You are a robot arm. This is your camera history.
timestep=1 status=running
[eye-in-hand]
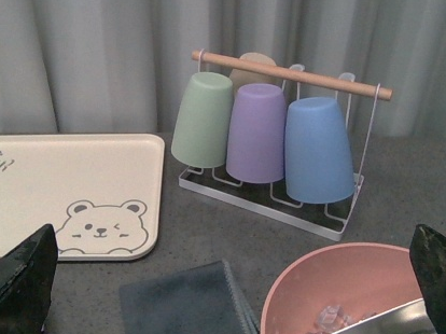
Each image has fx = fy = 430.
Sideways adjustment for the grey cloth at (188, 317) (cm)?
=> 0.9 centimeters left
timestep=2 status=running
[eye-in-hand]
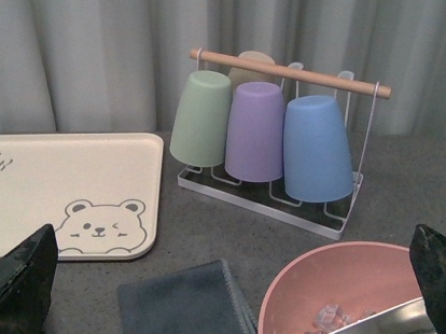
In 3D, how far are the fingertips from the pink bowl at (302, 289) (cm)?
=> 30.8 centimeters
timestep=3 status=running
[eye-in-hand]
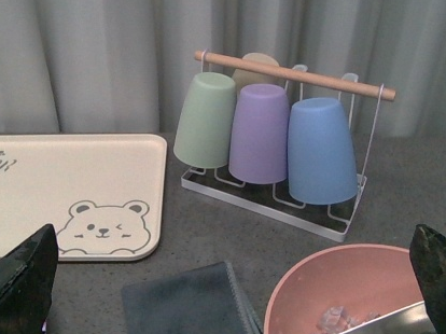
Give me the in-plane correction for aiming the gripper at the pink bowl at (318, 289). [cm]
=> 10.6 centimeters right, 23.6 centimeters down
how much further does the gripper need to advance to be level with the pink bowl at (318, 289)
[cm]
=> 18.6 centimeters
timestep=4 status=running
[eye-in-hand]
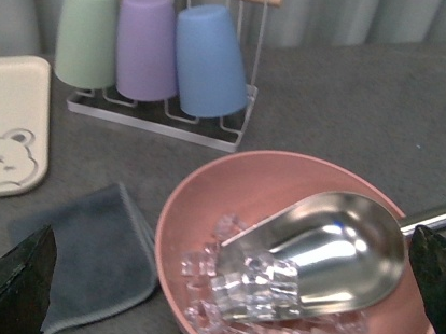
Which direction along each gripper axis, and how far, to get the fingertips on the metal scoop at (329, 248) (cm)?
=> 10.2 centimeters right, 17.5 centimeters down, 17.4 centimeters forward
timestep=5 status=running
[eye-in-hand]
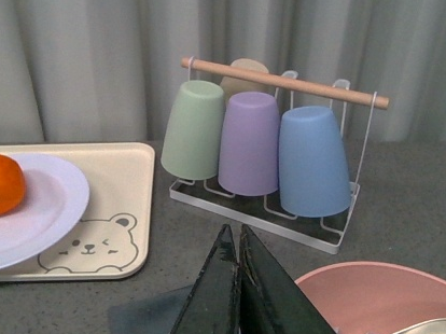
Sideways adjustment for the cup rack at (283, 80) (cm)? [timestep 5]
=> 10.5 centimeters right
